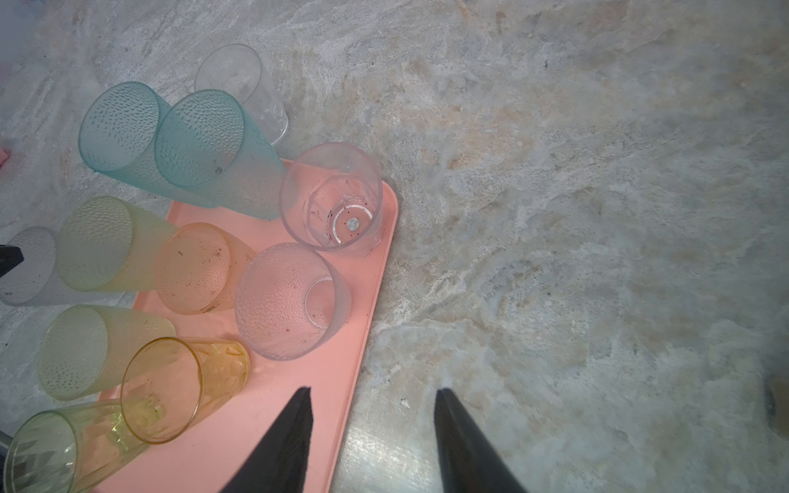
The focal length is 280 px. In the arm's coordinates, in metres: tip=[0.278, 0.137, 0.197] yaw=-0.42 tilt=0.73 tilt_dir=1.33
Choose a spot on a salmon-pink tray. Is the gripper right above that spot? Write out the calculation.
Salmon-pink tray: pixel (193, 464)
Where the gripper would land: (400, 348)
Error right in the image: about -0.213 m
Error up in the image: about -0.107 m
Image right, in the arm's axes = (cos(yaw), sin(yaw)) = (cos(-0.42), sin(-0.42)) = (0.913, -0.408)
Image up, in the arm's axes = (-sin(yaw), cos(yaw)) = (0.408, 0.913)
Move = error right * image right + error up * image up = -0.213 * (0.913, -0.408) + (-0.107) * (0.408, 0.913) = (-0.238, -0.011) m
Goal = tip + move = (0.278, 0.137) + (-0.238, -0.011) = (0.040, 0.126) m
Length of the move = sqrt((-0.238)^2 + (-0.011)^2) = 0.238 m
Lined up (within 0.02 m)? 0.238 >= 0.02, so no
